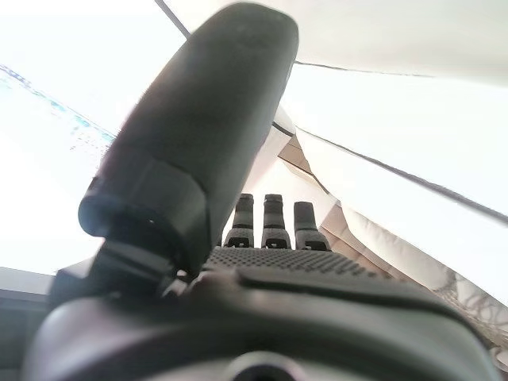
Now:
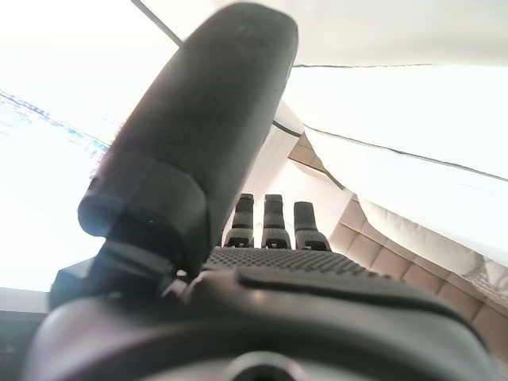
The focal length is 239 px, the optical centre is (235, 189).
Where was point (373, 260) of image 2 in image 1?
hidden
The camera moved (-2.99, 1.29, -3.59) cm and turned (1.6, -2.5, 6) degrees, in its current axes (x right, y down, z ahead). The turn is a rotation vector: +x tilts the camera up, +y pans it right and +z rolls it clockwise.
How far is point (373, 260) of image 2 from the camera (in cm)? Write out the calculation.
In image 1: hidden, so can't triangulate
Depth ≈ 194.9 cm
